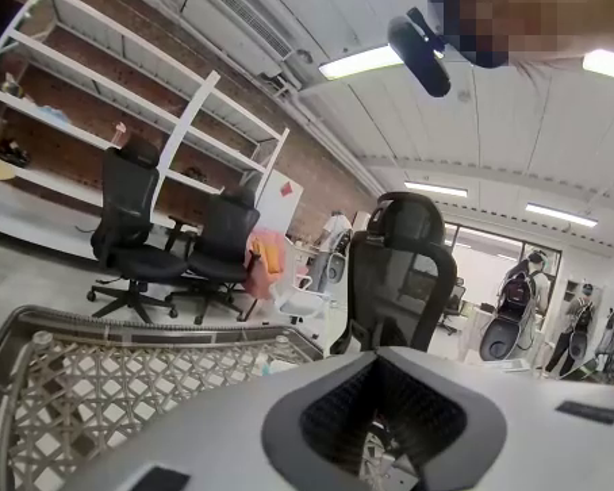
What is the distance between the camera and pixel (533,119) (meters)? Digits only.
1.00
Depth check: which is nearer the camera, pixel (230,126) or pixel (241,203)?
pixel (241,203)
Work out which of pixel (490,295) and pixel (346,100) is closer to the camera.
pixel (346,100)
Judging by depth only, is pixel (256,246) nearer to the viewer than pixel (364,164)? Yes or no?
yes
How far are pixel (256,246) and pixel (241,203) from each other (meters)? Digits only.
0.42
